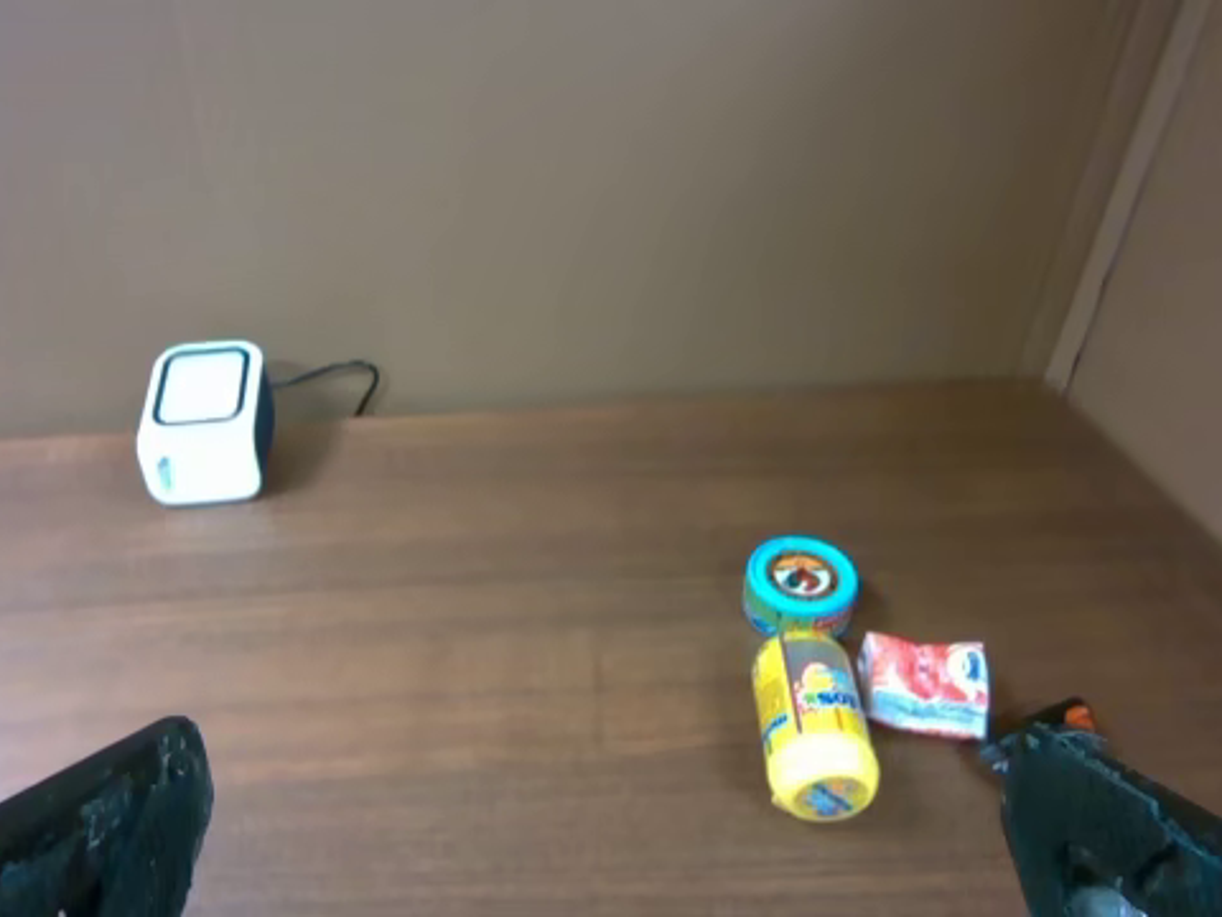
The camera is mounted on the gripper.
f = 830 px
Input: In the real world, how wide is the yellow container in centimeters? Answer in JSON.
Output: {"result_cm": 5.2}
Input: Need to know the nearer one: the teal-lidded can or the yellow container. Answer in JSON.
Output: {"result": "yellow container"}
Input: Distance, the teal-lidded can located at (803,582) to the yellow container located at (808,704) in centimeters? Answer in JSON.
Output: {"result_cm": 12.2}
